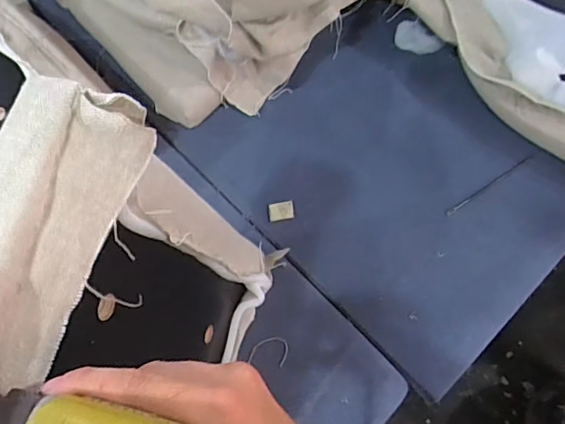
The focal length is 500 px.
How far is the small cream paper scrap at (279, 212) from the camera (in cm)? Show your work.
Endpoints: (268, 213), (294, 209)
Real size: about 3.9 cm
Size in pixels = sqrt((294 - 268)^2 + (213 - 209)^2) = 26 px
Distance = focal length * real size / size in pixels = 500 * 3.9 / 26 = 75.0 cm
